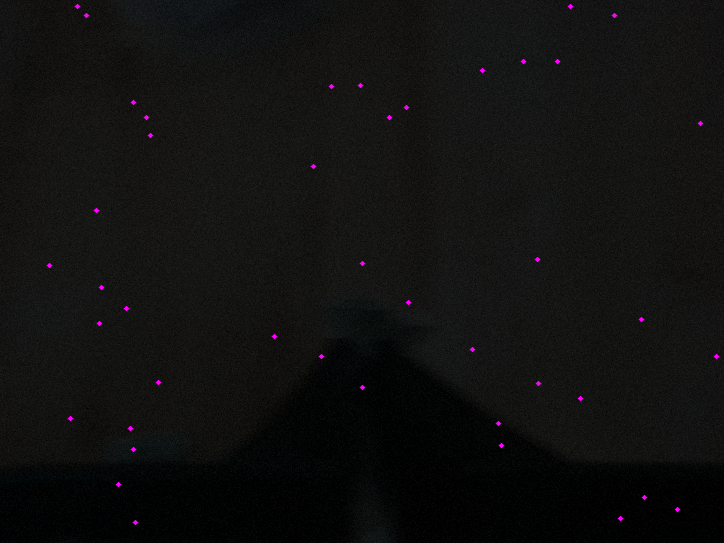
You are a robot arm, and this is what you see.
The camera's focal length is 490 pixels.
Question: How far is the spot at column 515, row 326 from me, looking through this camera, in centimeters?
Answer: 22.8 cm

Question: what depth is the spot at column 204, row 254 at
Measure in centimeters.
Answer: 22.2 cm

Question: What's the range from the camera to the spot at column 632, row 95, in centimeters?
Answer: 24.6 cm

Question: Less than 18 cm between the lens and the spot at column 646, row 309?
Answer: no

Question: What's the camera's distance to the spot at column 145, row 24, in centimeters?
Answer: 24.0 cm

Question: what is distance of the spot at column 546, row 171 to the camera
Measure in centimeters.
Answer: 23.8 cm

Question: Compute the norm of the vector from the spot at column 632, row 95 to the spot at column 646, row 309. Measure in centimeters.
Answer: 10.3 cm

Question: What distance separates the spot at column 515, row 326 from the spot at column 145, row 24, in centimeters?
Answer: 23.5 cm

